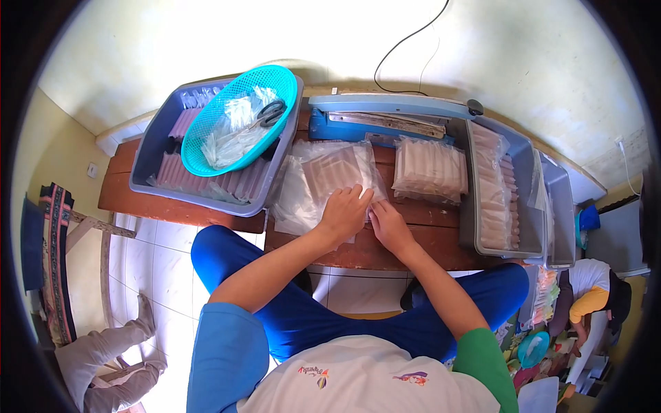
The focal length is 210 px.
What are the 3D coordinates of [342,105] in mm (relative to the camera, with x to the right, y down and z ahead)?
(20, -257, 451)

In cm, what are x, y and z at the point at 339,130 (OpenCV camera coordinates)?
(1.5, -21.6, 51.4)

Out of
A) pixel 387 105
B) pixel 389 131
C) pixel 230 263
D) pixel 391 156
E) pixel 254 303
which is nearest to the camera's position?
pixel 254 303

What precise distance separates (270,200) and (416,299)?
0.573 m

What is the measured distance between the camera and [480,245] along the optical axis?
37.9 cm

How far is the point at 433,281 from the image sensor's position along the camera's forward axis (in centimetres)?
36.4

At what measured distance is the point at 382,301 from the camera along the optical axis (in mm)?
753

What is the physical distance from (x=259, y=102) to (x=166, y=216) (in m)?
0.451

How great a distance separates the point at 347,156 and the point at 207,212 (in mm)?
408

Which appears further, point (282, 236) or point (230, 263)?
point (282, 236)

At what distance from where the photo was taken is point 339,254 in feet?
1.643

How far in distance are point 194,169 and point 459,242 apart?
26.24 inches

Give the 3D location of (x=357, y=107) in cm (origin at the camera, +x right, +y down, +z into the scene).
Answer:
(5.6, -25.2, 45.1)

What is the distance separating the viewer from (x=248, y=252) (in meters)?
0.385

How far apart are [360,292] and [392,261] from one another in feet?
1.072

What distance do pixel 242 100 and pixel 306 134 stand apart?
20.3 centimetres

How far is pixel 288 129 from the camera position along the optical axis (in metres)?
0.395

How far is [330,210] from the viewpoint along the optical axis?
0.409 m

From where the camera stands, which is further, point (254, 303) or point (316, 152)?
point (316, 152)

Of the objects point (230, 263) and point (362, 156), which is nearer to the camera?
point (230, 263)

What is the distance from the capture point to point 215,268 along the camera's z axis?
0.352 meters

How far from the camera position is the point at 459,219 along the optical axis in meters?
0.511

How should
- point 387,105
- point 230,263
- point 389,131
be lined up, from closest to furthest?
point 230,263 < point 387,105 < point 389,131
